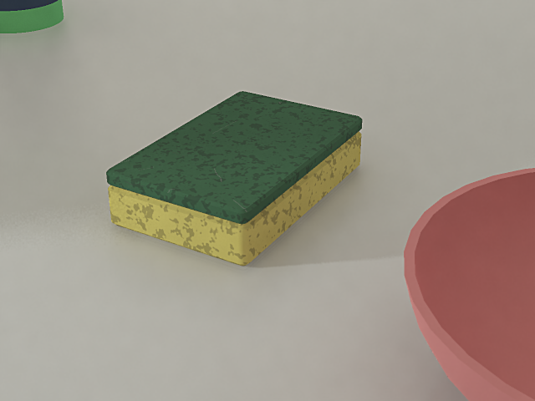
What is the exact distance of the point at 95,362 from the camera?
268 mm

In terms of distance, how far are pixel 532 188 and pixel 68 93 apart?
0.274m

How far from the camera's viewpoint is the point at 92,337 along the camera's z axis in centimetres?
27.9

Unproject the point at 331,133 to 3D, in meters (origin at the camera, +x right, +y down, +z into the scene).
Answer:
(0.027, -0.028, 0.361)

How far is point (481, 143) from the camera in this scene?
410 millimetres

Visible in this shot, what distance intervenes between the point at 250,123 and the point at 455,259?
131 mm

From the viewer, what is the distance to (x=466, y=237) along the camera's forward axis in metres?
0.278

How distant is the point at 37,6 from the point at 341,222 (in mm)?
316

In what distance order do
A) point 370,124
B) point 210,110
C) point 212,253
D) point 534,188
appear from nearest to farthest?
point 534,188, point 212,253, point 210,110, point 370,124

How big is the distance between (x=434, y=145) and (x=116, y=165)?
157 millimetres

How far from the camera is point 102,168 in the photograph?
388 mm

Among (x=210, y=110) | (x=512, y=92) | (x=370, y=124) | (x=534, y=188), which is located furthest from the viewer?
(x=512, y=92)

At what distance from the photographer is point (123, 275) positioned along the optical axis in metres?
0.311

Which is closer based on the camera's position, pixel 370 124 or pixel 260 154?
pixel 260 154

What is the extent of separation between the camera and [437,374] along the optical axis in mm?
262

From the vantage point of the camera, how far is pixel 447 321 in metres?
0.254

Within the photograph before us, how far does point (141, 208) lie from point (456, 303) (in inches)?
5.03

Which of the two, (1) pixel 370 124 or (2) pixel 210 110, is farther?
(1) pixel 370 124

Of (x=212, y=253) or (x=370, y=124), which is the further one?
(x=370, y=124)

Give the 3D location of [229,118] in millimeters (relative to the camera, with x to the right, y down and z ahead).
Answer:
(-17, -36, 376)

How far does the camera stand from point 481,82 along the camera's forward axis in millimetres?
482

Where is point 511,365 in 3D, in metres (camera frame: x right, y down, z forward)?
(0.074, 0.050, 0.259)

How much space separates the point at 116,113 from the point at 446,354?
0.278 metres
